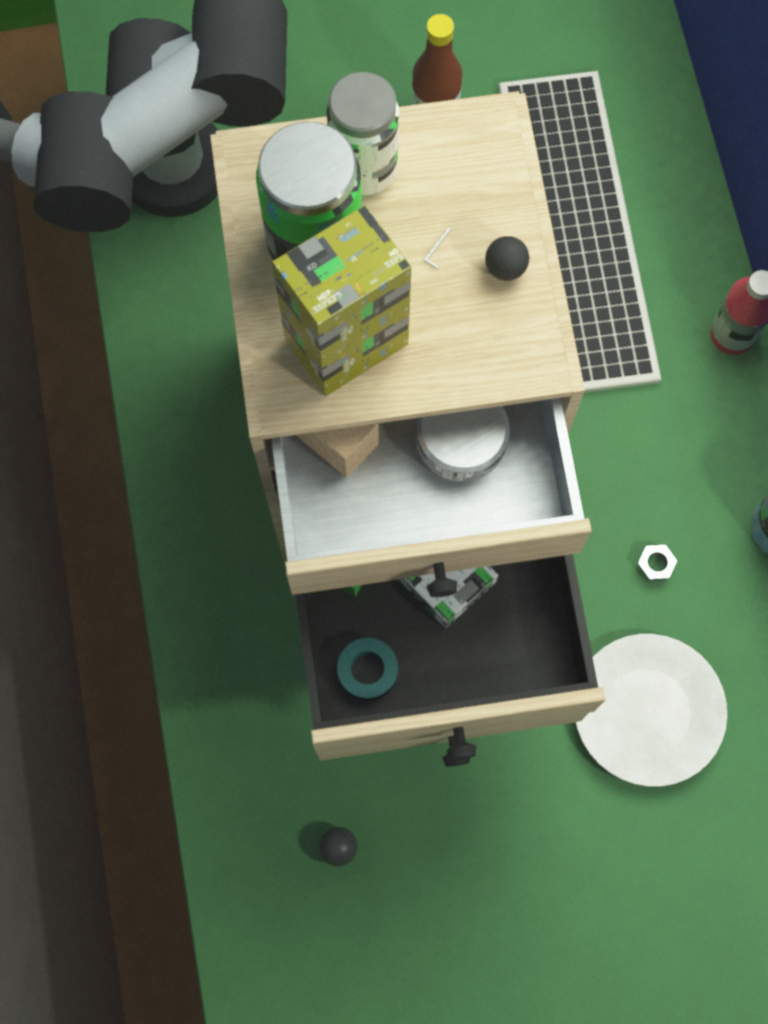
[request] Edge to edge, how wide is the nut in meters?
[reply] 0.04
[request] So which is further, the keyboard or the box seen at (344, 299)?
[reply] keyboard
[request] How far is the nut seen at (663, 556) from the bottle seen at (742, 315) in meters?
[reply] 0.29
